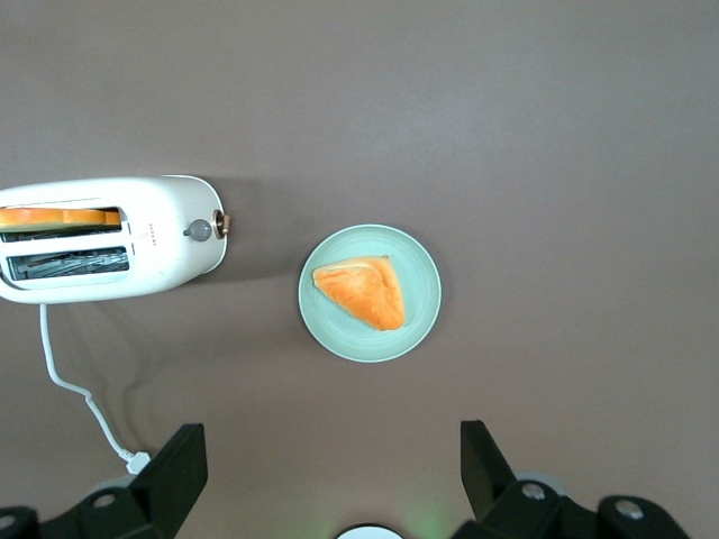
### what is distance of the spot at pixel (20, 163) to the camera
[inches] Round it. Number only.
23

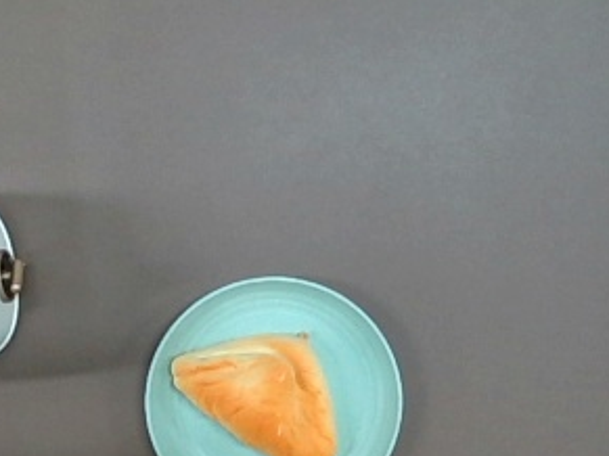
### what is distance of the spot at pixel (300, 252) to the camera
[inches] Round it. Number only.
25

